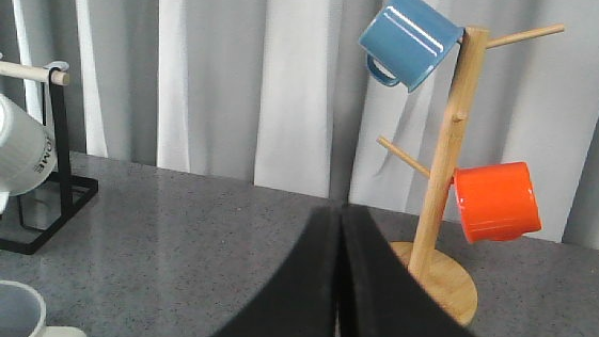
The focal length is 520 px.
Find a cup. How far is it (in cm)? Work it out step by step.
Location: (409, 38)
Edge pixels: (374, 19), (434, 65)
Apparent size = sqrt((434 - 374)**2 + (65 - 19)**2) = 76 px
Physical size ~ 6.4 cm
Depth = focal length * physical size / apparent size = 520 * 6.4 / 76 = 43.8 cm
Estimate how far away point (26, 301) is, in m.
0.38
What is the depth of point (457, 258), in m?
0.63
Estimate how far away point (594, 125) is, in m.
0.60
